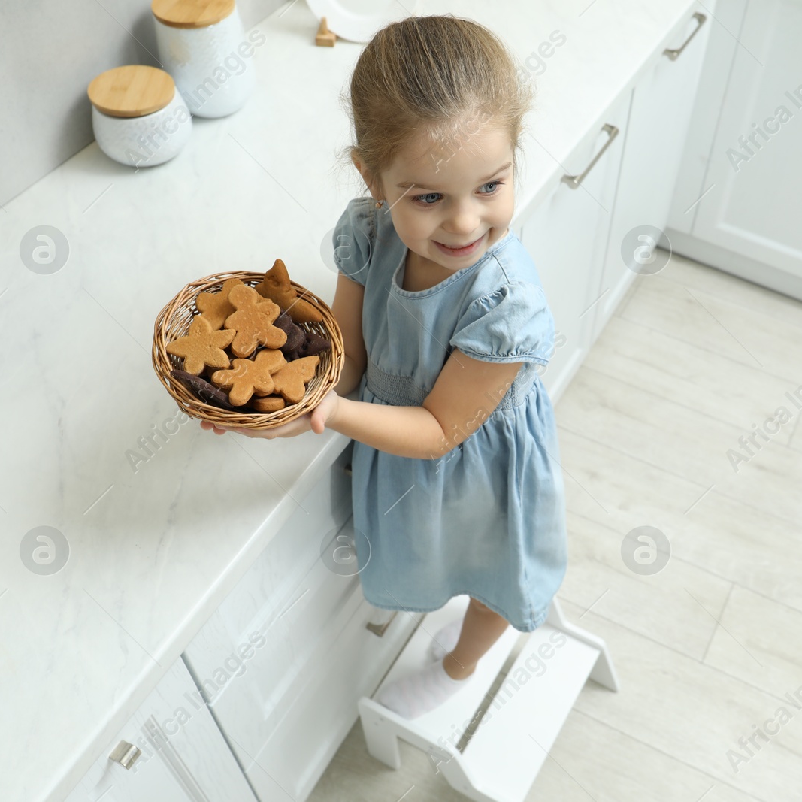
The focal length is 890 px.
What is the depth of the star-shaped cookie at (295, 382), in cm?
76.2
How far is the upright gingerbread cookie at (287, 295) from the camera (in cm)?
83.3
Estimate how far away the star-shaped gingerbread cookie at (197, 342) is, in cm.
77.2
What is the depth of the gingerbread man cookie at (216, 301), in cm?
81.6
